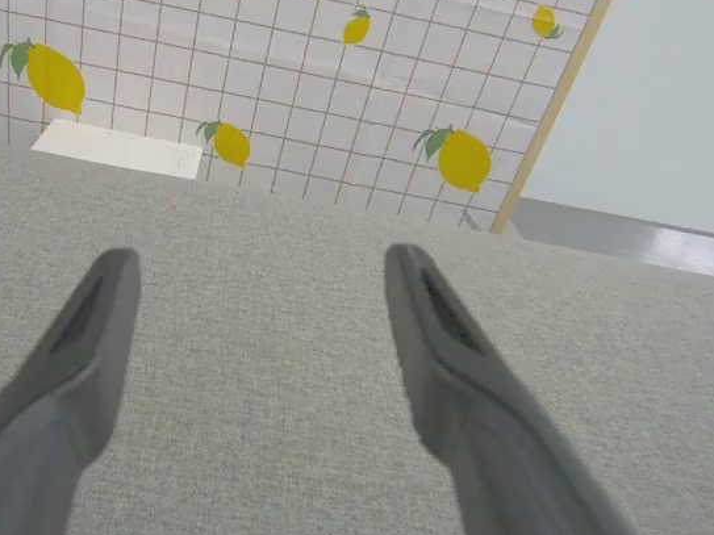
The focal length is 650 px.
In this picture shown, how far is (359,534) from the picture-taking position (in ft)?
0.74

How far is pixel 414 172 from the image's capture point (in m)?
0.96

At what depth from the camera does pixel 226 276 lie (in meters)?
0.32

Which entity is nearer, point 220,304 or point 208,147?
point 220,304

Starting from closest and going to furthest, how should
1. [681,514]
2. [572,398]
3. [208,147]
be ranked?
[681,514] < [572,398] < [208,147]

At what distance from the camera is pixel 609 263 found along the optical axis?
1.555 ft

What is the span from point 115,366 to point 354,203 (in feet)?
2.91

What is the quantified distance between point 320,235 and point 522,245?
0.15m

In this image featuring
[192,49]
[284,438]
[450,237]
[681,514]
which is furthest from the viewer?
[192,49]

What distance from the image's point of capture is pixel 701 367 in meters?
0.38

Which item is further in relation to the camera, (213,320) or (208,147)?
(208,147)

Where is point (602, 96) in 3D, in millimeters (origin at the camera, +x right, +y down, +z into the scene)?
(397, -285, 1124)

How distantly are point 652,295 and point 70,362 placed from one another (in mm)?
424

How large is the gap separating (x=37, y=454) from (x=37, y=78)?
0.89 metres

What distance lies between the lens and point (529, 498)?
0.236ft

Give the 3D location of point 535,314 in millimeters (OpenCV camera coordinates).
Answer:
(94, 25, 374)

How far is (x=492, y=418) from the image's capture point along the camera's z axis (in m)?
0.08

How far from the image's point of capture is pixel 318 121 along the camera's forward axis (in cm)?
89.8

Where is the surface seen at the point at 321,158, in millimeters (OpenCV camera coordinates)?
(-54, -161, 933)

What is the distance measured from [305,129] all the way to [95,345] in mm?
845

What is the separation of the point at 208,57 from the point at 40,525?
83.5 cm

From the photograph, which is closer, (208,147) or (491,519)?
(491,519)

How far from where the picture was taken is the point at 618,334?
1.260ft
